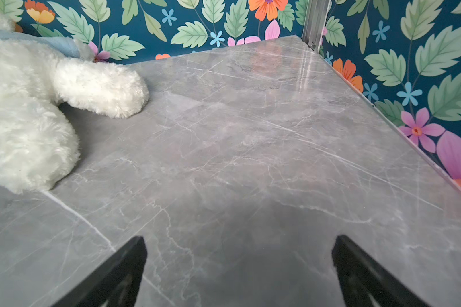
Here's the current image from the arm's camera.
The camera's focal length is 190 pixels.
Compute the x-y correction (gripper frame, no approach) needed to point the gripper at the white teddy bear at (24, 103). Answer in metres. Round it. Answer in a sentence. The sideways and vertical offset from the gripper's axis to the white teddy bear at (24, 103) is 0.22 metres to the left and 0.03 metres up.
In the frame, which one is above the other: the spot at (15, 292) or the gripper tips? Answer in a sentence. In the frame, the gripper tips are above the spot at (15, 292).
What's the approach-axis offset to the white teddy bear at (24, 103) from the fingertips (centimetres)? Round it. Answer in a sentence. The forward distance from the fingertips along the gripper's pointing direction to the white teddy bear at (24, 103) is 13 centimetres.
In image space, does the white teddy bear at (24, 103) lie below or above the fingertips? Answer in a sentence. In the shot, the white teddy bear at (24, 103) is above the fingertips.
